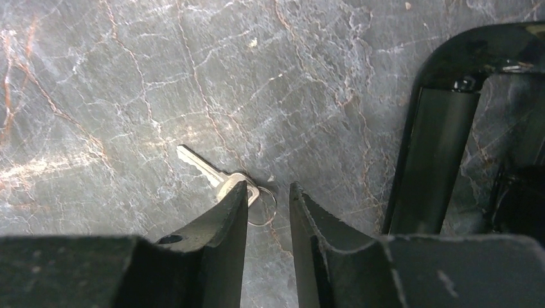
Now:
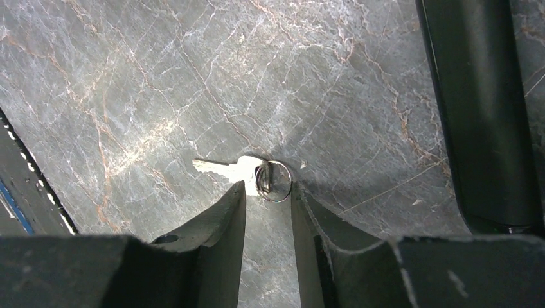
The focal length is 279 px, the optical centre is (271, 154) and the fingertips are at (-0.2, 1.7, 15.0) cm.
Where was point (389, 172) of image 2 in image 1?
[340, 203]
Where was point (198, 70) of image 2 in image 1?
[190, 52]
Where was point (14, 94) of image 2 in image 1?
out of view
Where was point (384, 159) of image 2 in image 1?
[340, 192]
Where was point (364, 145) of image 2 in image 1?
[329, 177]
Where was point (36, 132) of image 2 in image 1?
out of view
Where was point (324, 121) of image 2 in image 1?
[304, 148]
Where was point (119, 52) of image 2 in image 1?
out of view
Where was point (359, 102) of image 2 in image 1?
[338, 143]
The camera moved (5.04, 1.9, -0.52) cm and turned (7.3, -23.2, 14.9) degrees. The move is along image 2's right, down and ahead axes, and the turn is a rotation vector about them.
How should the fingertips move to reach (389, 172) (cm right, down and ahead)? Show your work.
Same point in image 1: (340, 203)
Lens distortion: small
Corrected for the turn = (340, 203) rotated by (-7.3, 23.2, -14.9) degrees = (505, 214)
Shift in x = 505 - 389 = 116 px
Pixels from centre = 505 - 271 = 234 px
Depth = (focal length * move right - pixels from centre * move ahead) / shift = (279 * 5.04 - 234 * (-0.52)) / 116 = (1406.16 - (-121.68)) / 116 = 1527.84 / 116 = 13.2 cm
Right of the camera = (x - centre x) * depth / focal length = (389 - 271) * 13.2 / 279 = 5.6 cm
Down from the camera = (y - centre y) * depth / focal length = (172 - 154) * 13.2 / 279 = 0.9 cm
From the fingertips = (right, down, depth) - fingertips = (5.6, 0.9, 13.2) - (-0.2, 1.7, 15.0) = (5.8, -0.8, -1.8) cm
Between the fingers? no
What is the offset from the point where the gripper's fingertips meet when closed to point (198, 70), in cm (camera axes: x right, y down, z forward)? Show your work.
Same point in image 1: (190, 52)
Lens distortion: small
Corrected for the turn = (190, 52) rotated by (-7.3, 23.2, -14.9) degrees = (288, 102)
Shift in x = 288 - 198 = 90 px
Pixels from centre = 288 - 271 = 17 px
Depth = (focal length * move right - pixels from centre * move ahead) / shift = (279 * 5.04 - 17 * (-0.52)) / 90 = (1406.16 - (-8.84)) / 90 = 1415 / 90 = 15.7 cm
Right of the camera = (x - centre x) * depth / focal length = (198 - 271) * 15.7 / 279 = -4.1 cm
Down from the camera = (y - centre y) * depth / focal length = (70 - 154) * 15.7 / 279 = -4.7 cm
From the fingertips = (right, down, depth) - fingertips = (-4.1, -4.7, 15.7) - (-0.2, 1.7, 15.0) = (-3.9, -6.4, 0.7) cm
Between the fingers? no
